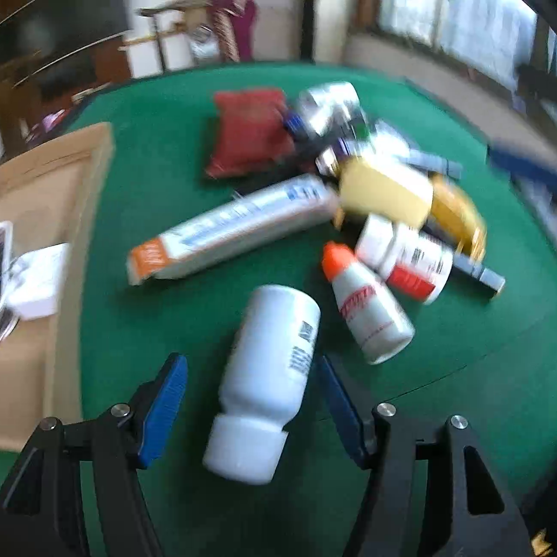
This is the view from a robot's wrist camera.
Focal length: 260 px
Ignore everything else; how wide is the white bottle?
3.3 cm
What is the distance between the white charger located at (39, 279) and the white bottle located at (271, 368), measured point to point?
14.5 cm
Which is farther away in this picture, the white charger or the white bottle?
The white charger
